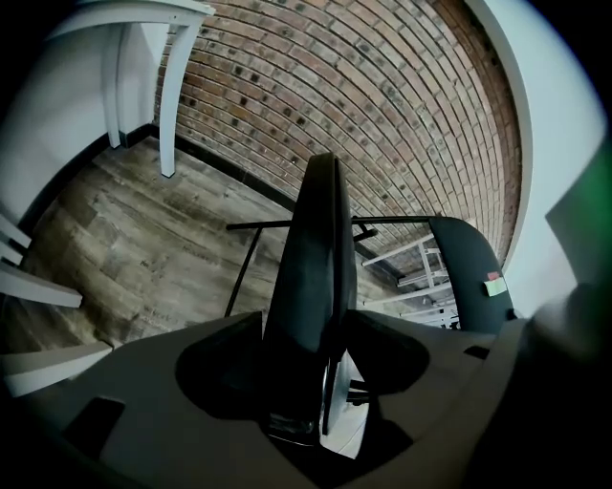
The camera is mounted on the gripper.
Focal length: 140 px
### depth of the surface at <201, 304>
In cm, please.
It's 46.3cm away.

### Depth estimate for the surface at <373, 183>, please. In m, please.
0.696m.

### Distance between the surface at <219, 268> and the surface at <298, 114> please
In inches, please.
Just about 28.8in.

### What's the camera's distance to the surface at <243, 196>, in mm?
Looks like 774mm.

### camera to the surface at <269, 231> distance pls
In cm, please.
About 77.7cm.

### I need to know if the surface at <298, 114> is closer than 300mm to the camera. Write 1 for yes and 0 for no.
0

